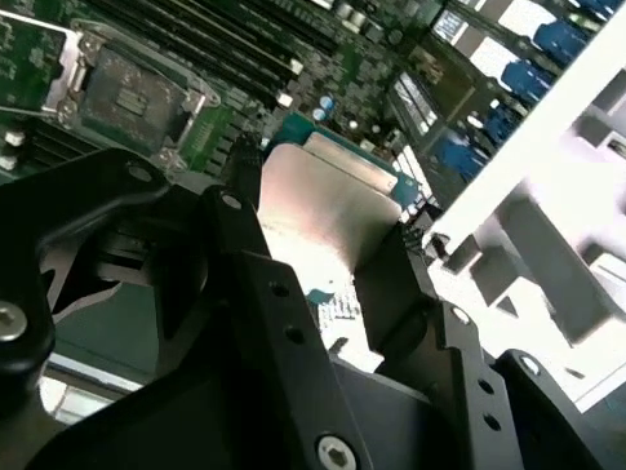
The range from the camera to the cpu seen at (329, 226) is 14.7 centimetres.
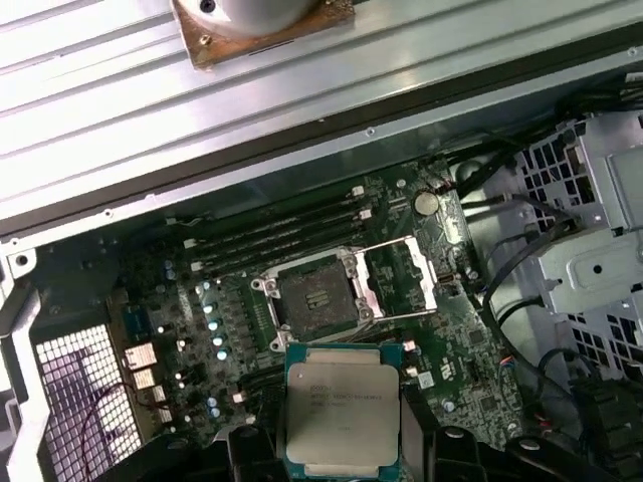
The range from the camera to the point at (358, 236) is 34.6 centimetres.
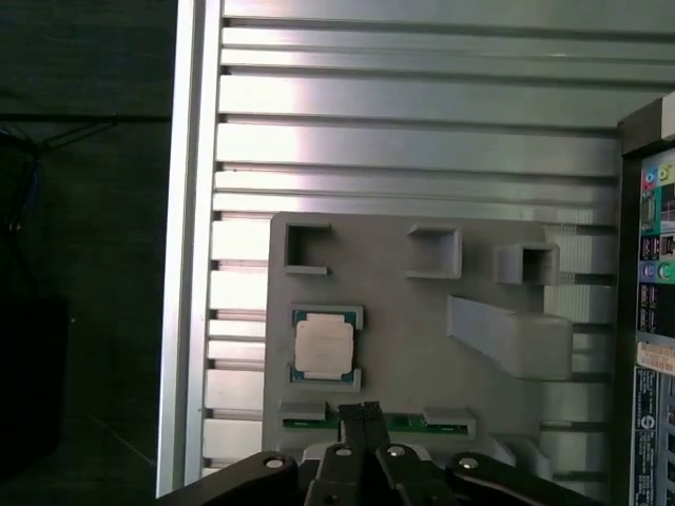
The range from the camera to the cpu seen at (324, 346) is 31.4 centimetres.
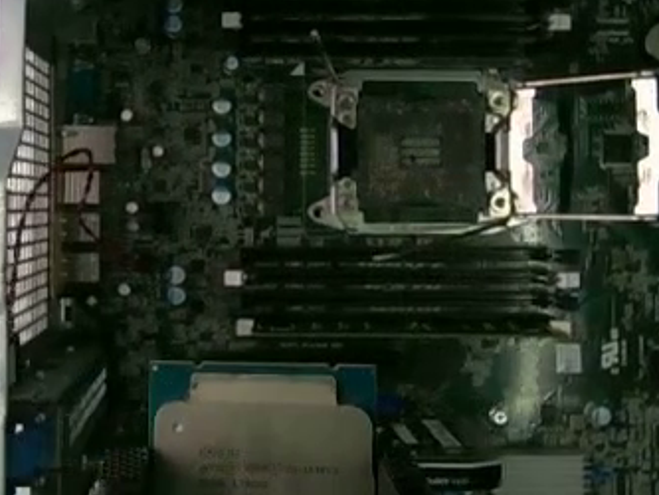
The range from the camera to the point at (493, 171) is 37.3 centimetres.
